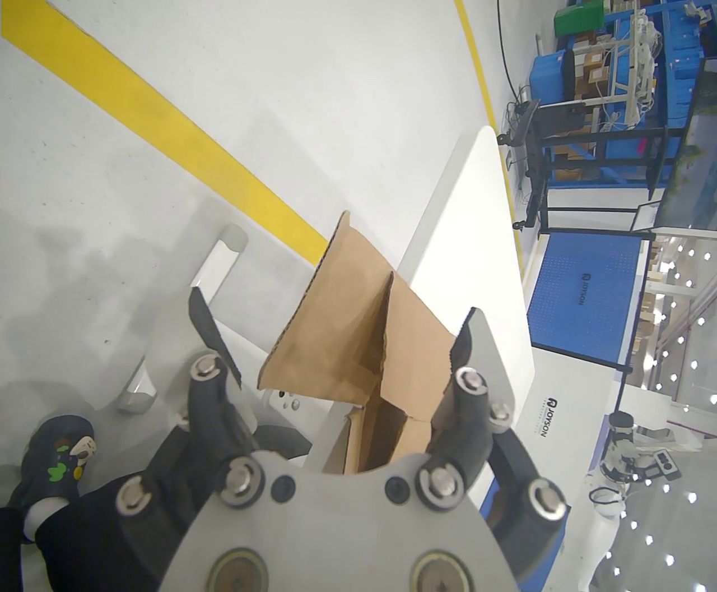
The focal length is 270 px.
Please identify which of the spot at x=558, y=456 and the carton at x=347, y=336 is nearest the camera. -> the carton at x=347, y=336
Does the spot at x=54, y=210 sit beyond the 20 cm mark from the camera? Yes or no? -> yes
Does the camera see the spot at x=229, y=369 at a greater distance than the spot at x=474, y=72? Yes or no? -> no
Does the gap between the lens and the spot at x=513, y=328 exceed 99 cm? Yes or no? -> no
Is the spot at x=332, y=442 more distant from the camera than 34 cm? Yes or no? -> no
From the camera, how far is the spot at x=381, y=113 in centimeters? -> about 99.1 cm
